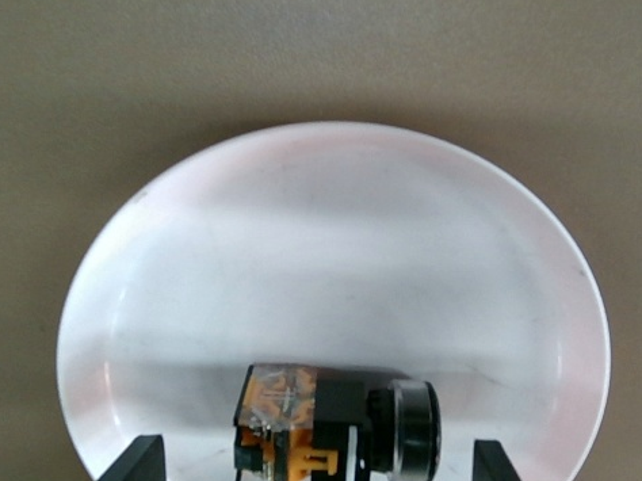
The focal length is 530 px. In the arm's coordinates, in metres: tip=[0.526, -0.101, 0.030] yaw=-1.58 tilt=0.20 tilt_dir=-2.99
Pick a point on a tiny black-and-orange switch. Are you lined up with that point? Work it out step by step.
Tiny black-and-orange switch: pixel (328, 428)
Spot straight below the gripper: (323, 449)
Offset right in the image ≈ 0.002 m
Offset up in the image ≈ 0.007 m
Image right, in the arm's axes = (cos(yaw), sin(yaw)) = (cos(-1.58), sin(-1.58)) = (-0.009, -1.000)
Image up, in the arm's axes = (-sin(yaw), cos(yaw)) = (1.000, -0.009)
Move = offset right × image right + offset up × image up = 0.002 × (-0.009, -1.000) + 0.007 × (1.000, -0.009) = (0.007, -0.002) m
Goal = tip + move = (0.526, -0.101) + (0.007, -0.002) = (0.533, -0.103) m
Distance to move = √(0.007² + (-0.002)²) = 0.007 m
Lined up (within 0.02 m)? 0.007 < 0.02, so yes
